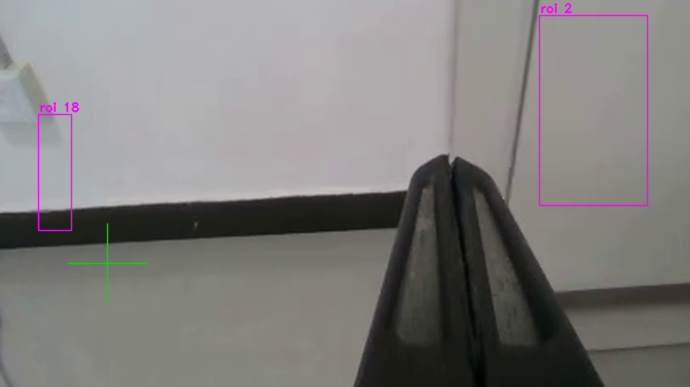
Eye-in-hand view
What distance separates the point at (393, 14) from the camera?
The estimated depth of the point at (393, 14) from the camera is 63.8 cm.

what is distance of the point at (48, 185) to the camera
The point at (48, 185) is at a depth of 77.1 cm.

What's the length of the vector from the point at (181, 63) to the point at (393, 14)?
The distance from the point at (181, 63) to the point at (393, 14) is 25.6 cm.

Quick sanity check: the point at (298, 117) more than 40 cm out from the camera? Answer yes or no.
Yes.

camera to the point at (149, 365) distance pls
The point at (149, 365) is at a depth of 68.9 cm.

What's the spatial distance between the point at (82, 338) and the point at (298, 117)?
The segment joining the point at (82, 338) and the point at (298, 117) has a length of 38.9 cm.

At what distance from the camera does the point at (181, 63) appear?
The estimated depth of the point at (181, 63) from the camera is 67.4 cm.

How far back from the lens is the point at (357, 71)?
The point at (357, 71) appears at a camera distance of 68.2 cm.

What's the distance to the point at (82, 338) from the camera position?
The distance from the camera to the point at (82, 338) is 72.3 cm.

